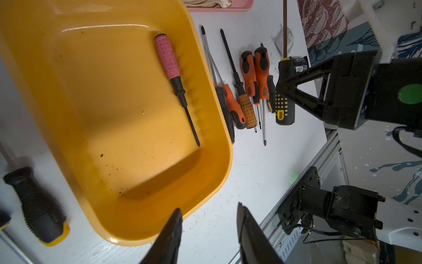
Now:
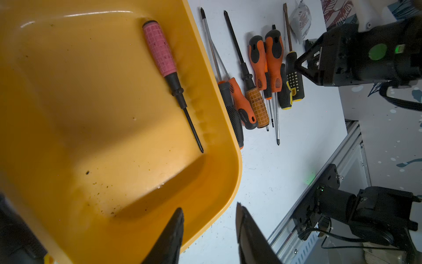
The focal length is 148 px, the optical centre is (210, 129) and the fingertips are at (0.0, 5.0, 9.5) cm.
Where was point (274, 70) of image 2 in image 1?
[261, 80]
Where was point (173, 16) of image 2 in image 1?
[180, 31]
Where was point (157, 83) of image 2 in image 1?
[163, 85]
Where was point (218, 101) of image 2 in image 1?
[214, 101]
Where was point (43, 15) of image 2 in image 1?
[77, 24]
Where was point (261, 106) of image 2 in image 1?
[249, 109]
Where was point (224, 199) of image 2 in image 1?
[214, 185]
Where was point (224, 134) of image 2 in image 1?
[218, 129]
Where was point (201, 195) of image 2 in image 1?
[196, 181]
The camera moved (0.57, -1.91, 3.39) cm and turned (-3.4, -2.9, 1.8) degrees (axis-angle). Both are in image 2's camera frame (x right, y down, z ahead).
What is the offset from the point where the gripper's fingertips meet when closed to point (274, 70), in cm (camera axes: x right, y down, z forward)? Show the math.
Match in image 1: (261, 80)
Lens distortion: small
With the camera's turn undone = (261, 80) rotated by (3.4, 2.9, -1.8) degrees = (269, 67)
Parallax in x = 269 - 274 = -5 px, too small to triangulate
Depth by eye ≈ 26.4 cm
Right of the camera ≈ 11.5 cm
Down from the camera ≈ -9.8 cm
Offset = (right, down, depth) - fingertips = (11.5, -9.8, 26.4) - (0.0, 5.0, 9.5) = (11.5, -14.8, 16.9) cm
If I closed now, would that point be between the fingertips? no
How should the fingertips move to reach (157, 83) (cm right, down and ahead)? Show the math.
Match in image 1: (163, 85)
Lens distortion: small
With the camera's turn undone = (163, 85) rotated by (3.4, 2.9, -1.8) degrees = (169, 77)
Parallax in x = 169 - 157 = 12 px
Pixels from centre = 169 - 210 = -41 px
Depth = (focal length × move right - pixels from centre × move ahead) / parallax = (148 × 0.57 - (-41) × 3.39) / 12 = (84.36 - (-138.99)) / 12 = 223.35 / 12 = 18.6 cm
Right of the camera ≈ -6.6 cm
Down from the camera ≈ -5.3 cm
Offset = (right, down, depth) - fingertips = (-6.6, -5.3, 18.6) - (0.0, 5.0, 9.5) = (-6.6, -10.3, 9.1) cm
If I closed now, would that point be between the fingertips? no
